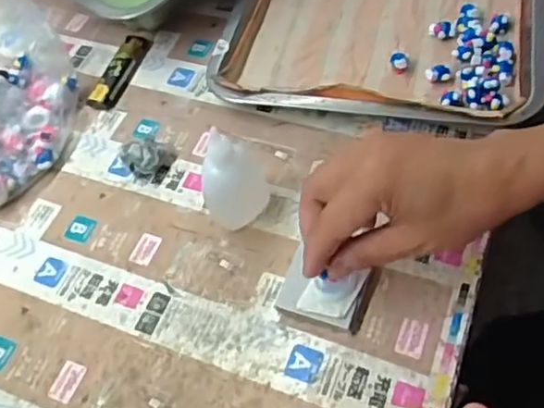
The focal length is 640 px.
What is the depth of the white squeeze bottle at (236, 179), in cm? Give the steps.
Edges: (233, 137), (233, 230)
True span ≈ 6.3 cm
Span in pixels = 230 - 137 = 93 px
Depth = focal length × true span / span in pixels = 640 × 6.3 / 93 = 43.4 cm
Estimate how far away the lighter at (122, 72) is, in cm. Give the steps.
Edges: (142, 36), (96, 109)
True span ≈ 7.5 cm
Span in pixels = √((142 - 96)² + (109 - 36)²) = 86 px
Depth = focal length × true span / span in pixels = 640 × 7.5 / 86 = 55.8 cm
